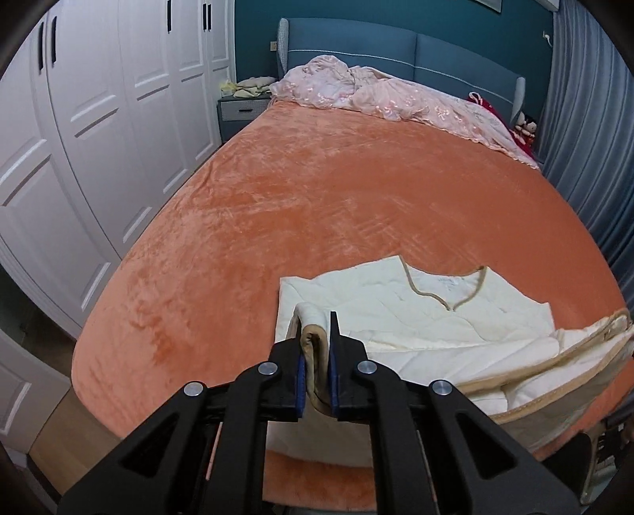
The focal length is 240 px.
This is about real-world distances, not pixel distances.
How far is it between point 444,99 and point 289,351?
1.634 metres

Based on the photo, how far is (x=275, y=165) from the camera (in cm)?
64.8

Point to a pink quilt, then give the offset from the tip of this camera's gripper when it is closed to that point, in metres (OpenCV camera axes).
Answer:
(377,95), offset (0.336, -0.932, 0.970)

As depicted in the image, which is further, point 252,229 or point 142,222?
point 142,222

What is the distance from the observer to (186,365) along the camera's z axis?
0.895 feet

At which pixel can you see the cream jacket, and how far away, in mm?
[416, 317], 340 mm

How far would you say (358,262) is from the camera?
0.430 m

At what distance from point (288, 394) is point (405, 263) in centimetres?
39.3

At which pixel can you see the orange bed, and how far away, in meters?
[337, 198], 0.555 meters

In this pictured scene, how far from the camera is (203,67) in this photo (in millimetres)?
1143

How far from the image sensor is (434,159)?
0.781m

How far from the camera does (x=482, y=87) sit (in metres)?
1.168

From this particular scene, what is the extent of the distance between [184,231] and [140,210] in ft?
2.902

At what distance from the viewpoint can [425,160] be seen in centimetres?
76.2

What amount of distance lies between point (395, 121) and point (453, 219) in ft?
2.689

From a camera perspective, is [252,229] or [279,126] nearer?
[252,229]

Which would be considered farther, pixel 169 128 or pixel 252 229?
pixel 169 128

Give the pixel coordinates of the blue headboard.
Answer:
[396,47]

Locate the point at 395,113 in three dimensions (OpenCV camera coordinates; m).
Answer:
(0.422, -0.774, 1.090)

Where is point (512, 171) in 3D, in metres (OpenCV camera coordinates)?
(0.997, -0.440, 0.881)

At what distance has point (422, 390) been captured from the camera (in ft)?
0.212
